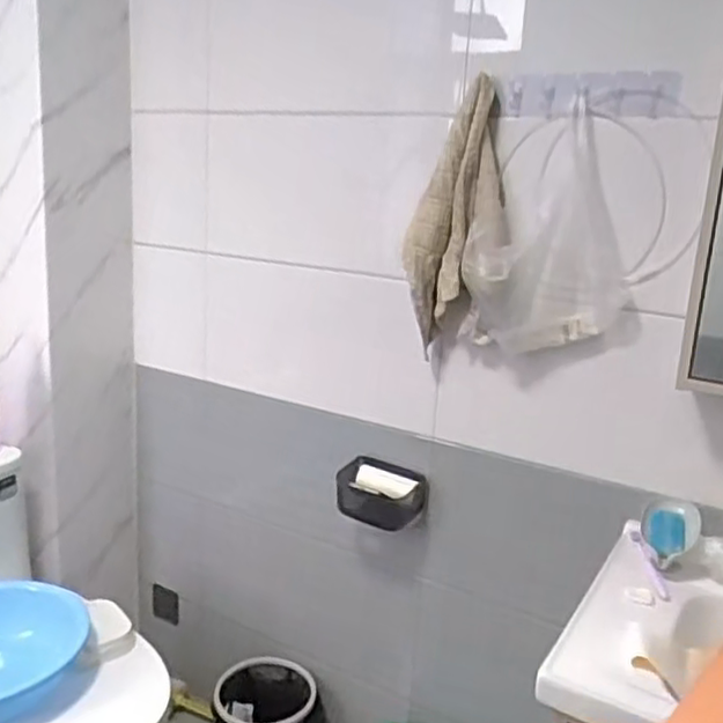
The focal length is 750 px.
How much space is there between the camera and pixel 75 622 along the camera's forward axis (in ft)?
4.448

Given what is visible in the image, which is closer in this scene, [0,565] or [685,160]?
[685,160]

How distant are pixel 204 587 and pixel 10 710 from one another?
0.612m

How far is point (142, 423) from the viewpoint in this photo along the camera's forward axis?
1.670 meters

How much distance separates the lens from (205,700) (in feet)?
5.687

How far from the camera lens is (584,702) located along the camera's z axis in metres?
0.819

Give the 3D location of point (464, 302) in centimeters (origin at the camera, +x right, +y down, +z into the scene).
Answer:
(16.8, -9.6, 121.3)

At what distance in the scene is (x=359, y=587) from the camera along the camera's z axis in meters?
1.490

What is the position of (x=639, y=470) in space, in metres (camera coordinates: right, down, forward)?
(0.445, 0.174, 1.192)

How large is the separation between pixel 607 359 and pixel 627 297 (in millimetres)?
102

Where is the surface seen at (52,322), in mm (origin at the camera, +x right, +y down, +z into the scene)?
(-627, -80, 1519)

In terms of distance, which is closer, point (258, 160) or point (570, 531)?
point (570, 531)

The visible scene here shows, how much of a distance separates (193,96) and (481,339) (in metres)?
0.738

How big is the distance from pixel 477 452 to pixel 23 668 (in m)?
0.872

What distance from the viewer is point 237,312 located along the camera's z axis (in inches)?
63.77

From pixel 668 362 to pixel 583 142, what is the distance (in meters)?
0.357

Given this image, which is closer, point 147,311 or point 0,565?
point 0,565

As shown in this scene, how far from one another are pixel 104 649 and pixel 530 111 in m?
1.157

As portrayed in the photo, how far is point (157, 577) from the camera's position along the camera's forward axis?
5.833 ft

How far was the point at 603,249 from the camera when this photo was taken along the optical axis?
1133 mm

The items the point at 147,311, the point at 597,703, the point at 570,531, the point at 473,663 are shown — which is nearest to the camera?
the point at 597,703

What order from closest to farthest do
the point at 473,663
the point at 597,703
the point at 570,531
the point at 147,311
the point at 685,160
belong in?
the point at 597,703 < the point at 685,160 < the point at 570,531 < the point at 473,663 < the point at 147,311

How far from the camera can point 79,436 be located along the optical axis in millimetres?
1568
